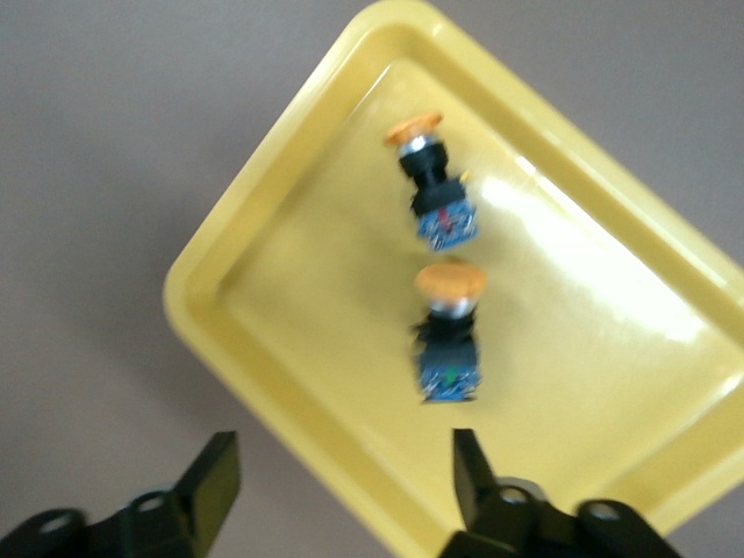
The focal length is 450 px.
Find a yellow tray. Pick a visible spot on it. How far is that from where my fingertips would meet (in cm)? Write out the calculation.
Where the fingertips would meet: at (345, 444), depth ≈ 16.4 cm
Yellow tray: at (610, 324), depth ≈ 27.3 cm
Ahead = object depth − fingertip depth = 27.3 − 16.4 = 10.9 cm
Right of the fingertips ≈ 15.5 cm
Down from the fingertips ≈ -3.3 cm
Straight-line distance = √(ahead² + right² + down²) = √(10.9² + 15.5² + (-3.3)²) = 19.2 cm
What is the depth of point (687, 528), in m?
0.277
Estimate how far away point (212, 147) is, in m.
0.321
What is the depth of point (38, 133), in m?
0.356
